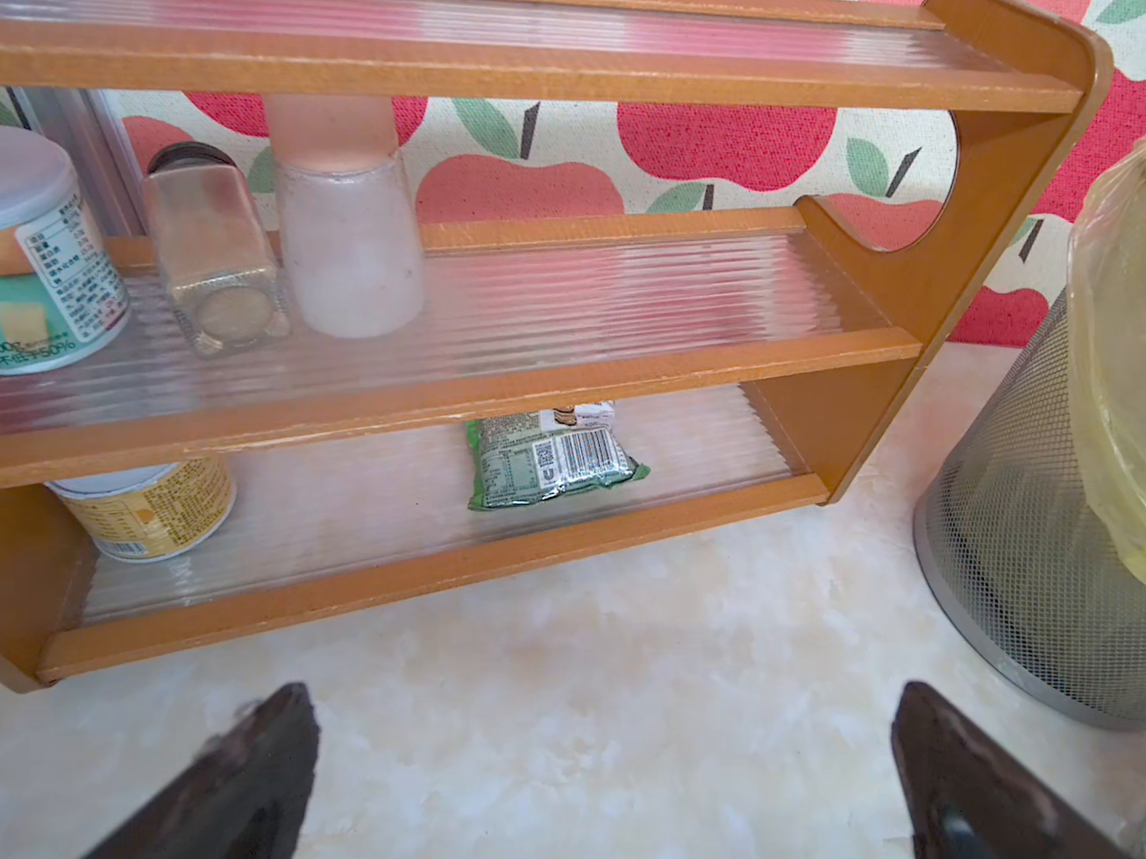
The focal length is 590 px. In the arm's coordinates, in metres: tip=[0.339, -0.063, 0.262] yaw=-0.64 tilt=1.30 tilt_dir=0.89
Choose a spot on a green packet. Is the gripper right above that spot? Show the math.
Green packet: pixel (544, 455)
Going straight down, the gripper lands: below the image
Gap right in the image ≈ -0.012 m
Gap up in the image ≈ 0.223 m
Image right, in the arm's axes = (cos(yaw), sin(yaw)) = (cos(-0.64), sin(-0.64)) = (0.802, -0.597)
Image up, in the arm's axes = (-sin(yaw), cos(yaw)) = (0.597, 0.802)
Move = gap right · image right + gap up · image up = -0.012 · (0.802, -0.597) + 0.223 · (0.597, 0.802) = (0.124, 0.186) m
New position = tip + move = (0.339, -0.063) + (0.124, 0.186) = (0.463, 0.123) m
Distance to move = √(0.124² + 0.186²) = 0.224 m
Lined up (within 0.02 m)? 0.224 ≥ 0.02, so no
